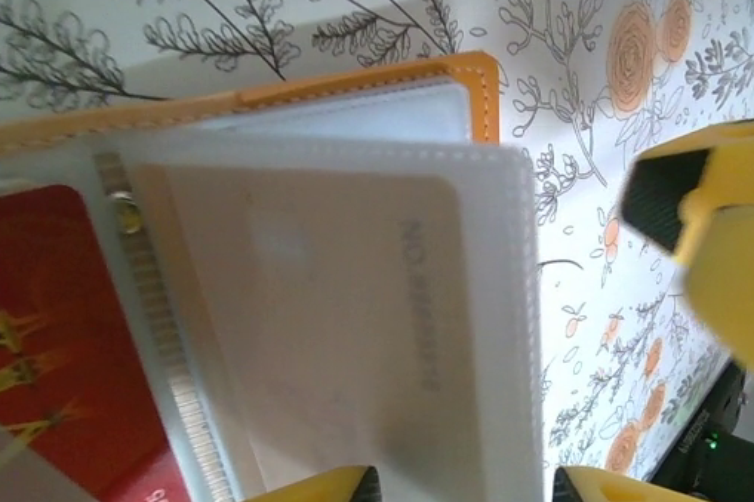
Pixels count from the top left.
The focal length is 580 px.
In image coordinates, is the red credit card at pixel <45, 354> located right or left of the pale card at pixel <348, 310>?
[A] right
[B] left
-> [B] left
which way vertically in the image should the gripper go to move toward the red credit card at pixel <45, 354>, down or up?
[A] down
[B] up
-> [B] up
